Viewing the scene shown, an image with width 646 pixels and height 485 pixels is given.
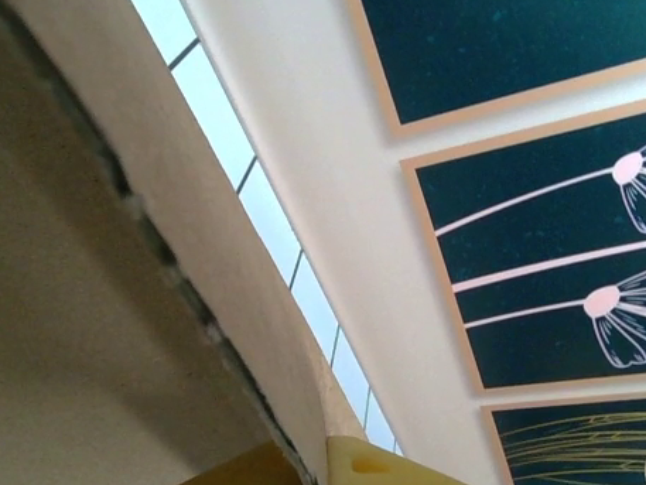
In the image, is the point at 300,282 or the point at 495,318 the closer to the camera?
the point at 300,282

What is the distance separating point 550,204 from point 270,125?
252mm

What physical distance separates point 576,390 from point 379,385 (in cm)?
22.3

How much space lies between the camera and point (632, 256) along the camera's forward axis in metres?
0.511

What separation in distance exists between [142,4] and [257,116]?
14.9cm

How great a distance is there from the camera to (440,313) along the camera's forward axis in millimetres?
590

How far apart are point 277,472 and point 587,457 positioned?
0.754 metres

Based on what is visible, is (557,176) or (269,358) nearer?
(269,358)

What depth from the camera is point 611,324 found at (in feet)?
1.852

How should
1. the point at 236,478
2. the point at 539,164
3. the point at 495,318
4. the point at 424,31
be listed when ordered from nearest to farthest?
1. the point at 236,478
2. the point at 424,31
3. the point at 539,164
4. the point at 495,318

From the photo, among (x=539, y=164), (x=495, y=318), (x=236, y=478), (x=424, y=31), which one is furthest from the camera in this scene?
(x=495, y=318)

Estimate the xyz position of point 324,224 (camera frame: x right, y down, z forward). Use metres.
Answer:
(0.001, -0.017, 0.539)

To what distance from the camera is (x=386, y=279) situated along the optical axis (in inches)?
22.50

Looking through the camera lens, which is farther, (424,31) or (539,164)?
(539,164)

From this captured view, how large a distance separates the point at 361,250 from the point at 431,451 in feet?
1.159

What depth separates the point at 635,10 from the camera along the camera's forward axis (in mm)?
391

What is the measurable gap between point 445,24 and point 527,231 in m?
0.203

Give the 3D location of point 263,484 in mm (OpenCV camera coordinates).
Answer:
(-8, 32, 73)

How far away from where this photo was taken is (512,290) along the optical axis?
1.829ft

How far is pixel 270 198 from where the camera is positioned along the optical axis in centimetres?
46.7

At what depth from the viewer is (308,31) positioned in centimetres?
43.2

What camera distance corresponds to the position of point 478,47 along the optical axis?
0.422 m

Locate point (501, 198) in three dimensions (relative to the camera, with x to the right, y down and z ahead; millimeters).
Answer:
(156, -38, 497)
